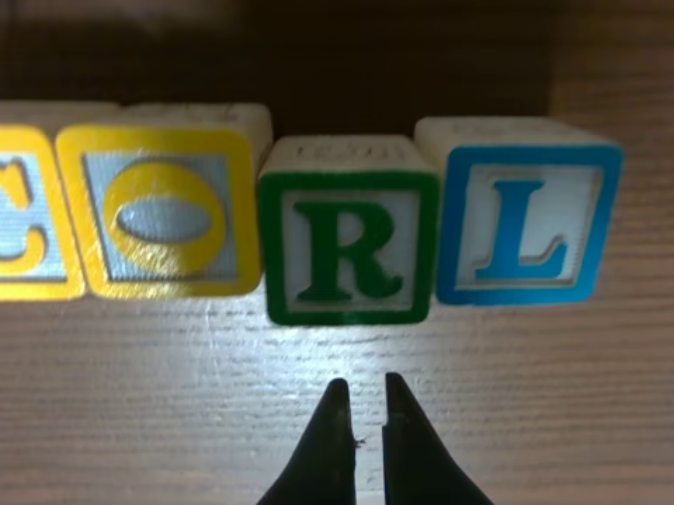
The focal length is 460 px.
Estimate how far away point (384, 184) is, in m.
0.07
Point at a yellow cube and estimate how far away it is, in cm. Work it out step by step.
Location: (160, 162)
Opposite edges: (70, 204), (254, 199)
Size in pixels = √((254 − 70)² + (204 − 199)²) = 184 px
Physical size ≈ 2.9 cm
Distance from the camera = focal length × physical size / size in pixels = 460 × 2.9 / 184 = 7.2 cm
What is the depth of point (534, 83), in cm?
9.8
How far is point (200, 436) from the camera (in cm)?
13.3
